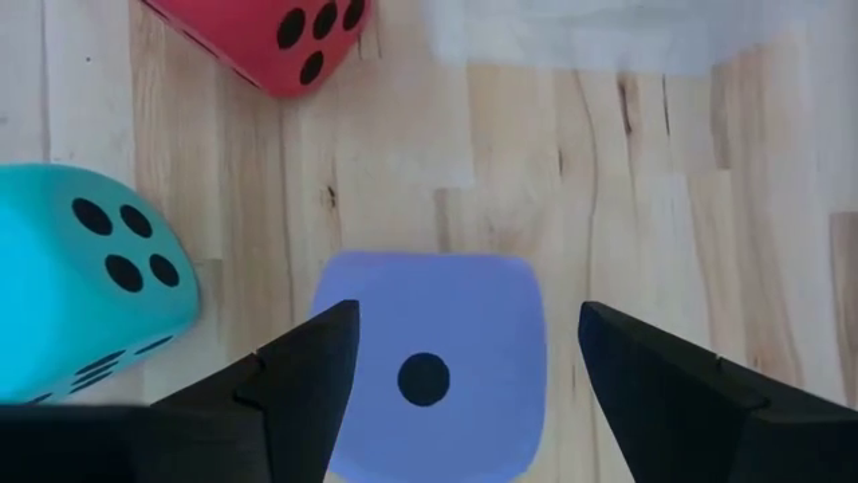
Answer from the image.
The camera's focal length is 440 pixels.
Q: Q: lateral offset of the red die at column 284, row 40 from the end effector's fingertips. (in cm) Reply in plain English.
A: The left/right gap between the gripper fingers and the red die at column 284, row 40 measures 6.9 cm to the left.
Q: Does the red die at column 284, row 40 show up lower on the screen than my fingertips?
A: No.
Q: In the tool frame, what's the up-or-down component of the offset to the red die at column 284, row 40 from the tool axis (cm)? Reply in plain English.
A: The TCP, moving up or down in the tool frame to center on the red die at column 284, row 40, needs to go 7.0 cm up.
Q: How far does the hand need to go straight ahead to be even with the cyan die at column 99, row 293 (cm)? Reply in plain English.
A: To be level with the cyan die at column 99, row 293, the gripper must still advance 4.3 cm.
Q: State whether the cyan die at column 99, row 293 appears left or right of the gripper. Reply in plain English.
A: Horizontally, the cyan die at column 99, row 293 is offset from the gripper to the left.
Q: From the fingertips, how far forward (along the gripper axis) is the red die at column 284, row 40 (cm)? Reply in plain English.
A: The red die at column 284, row 40 lies ahead of the gripper tips, along the gripper axis, by 9.5 cm.
